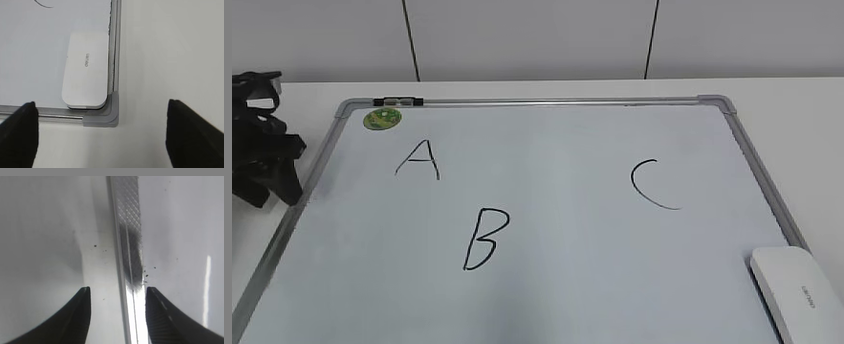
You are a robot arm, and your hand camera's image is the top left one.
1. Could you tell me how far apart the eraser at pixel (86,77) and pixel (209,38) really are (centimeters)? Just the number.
22.8
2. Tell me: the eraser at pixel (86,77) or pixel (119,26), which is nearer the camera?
eraser at pixel (86,77)
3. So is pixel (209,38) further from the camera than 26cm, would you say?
yes
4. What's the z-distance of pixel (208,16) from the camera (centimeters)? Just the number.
45.0
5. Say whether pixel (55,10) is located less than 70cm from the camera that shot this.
yes
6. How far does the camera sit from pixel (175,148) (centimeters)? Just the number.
11.1
